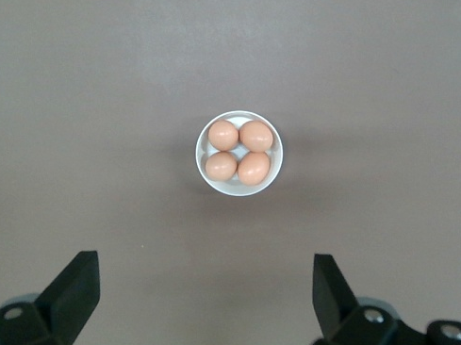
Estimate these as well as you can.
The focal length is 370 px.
The sideways correction needed to align the end effector with the bowl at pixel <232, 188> is 1.3 cm to the right.
The approach depth from the fingertips to the bowl is about 34.7 cm.
The forward distance from the fingertips along the tool axis to the orange-brown egg at pixel <222, 165> is 33.8 cm.
